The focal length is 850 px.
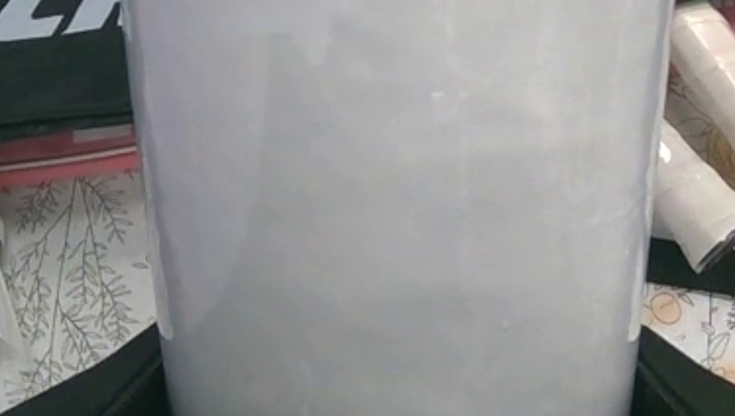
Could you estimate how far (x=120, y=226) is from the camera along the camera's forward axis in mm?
386

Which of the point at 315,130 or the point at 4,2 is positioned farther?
the point at 4,2

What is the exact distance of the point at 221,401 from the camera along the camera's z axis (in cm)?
9.3

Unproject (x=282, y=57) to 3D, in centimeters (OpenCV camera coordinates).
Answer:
(-0.7, -1.3, 7.6)

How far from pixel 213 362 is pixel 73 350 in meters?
0.301

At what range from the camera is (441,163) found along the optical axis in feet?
0.255

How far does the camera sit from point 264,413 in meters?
0.090

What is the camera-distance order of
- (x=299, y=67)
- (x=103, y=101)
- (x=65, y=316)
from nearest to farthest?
(x=299, y=67), (x=103, y=101), (x=65, y=316)

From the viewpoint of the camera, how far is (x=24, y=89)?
0.345m

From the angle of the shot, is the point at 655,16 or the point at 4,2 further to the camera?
the point at 4,2

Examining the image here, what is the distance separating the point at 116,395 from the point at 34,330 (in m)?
0.300

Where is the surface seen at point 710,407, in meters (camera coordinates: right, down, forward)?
(0.039, 0.023, 0.094)

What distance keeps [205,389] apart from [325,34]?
43mm

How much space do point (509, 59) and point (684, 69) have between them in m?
0.280

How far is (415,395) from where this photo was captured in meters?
0.085

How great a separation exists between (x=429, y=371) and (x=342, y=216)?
1.8cm

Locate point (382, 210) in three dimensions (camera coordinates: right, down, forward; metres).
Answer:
(0.001, 0.000, 0.079)

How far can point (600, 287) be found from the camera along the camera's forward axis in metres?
0.089

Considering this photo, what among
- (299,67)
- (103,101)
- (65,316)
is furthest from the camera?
(65,316)

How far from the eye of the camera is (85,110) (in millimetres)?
328

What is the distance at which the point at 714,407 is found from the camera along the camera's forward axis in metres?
0.094

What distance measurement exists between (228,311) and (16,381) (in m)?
0.319

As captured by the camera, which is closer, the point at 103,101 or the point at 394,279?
the point at 394,279
